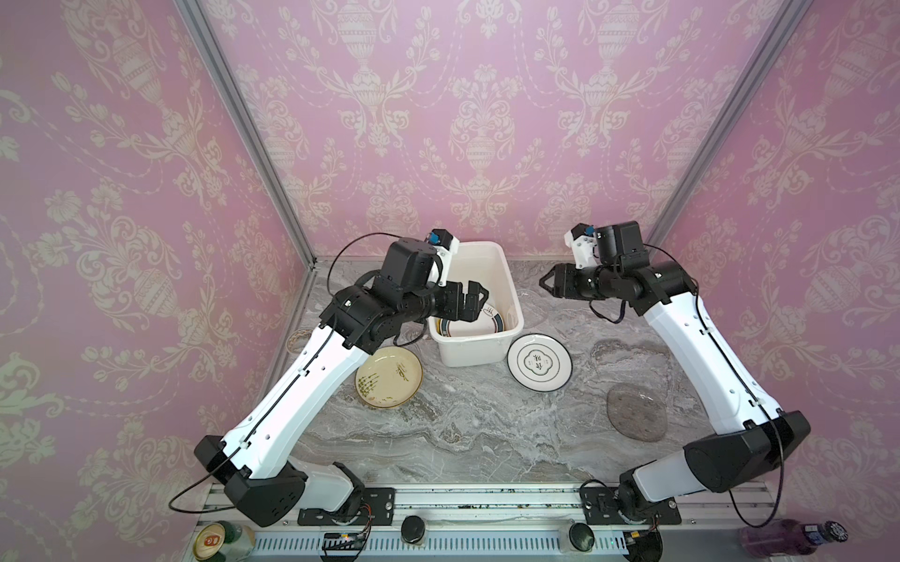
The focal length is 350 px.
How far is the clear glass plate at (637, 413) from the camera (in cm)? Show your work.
Actual size ≈ 15.0 cm
Endpoints: (607, 413), (667, 413)
Apparent size = 667 − 607 = 60 px
Depth = focal length × actual size ÷ apparent size = 350 × 15.0 ÷ 60 = 87.5 cm
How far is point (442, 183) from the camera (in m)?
1.04
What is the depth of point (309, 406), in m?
0.42
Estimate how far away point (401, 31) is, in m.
0.75
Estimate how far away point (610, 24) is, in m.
0.74
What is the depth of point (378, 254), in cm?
125.7
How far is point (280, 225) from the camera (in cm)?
110.6
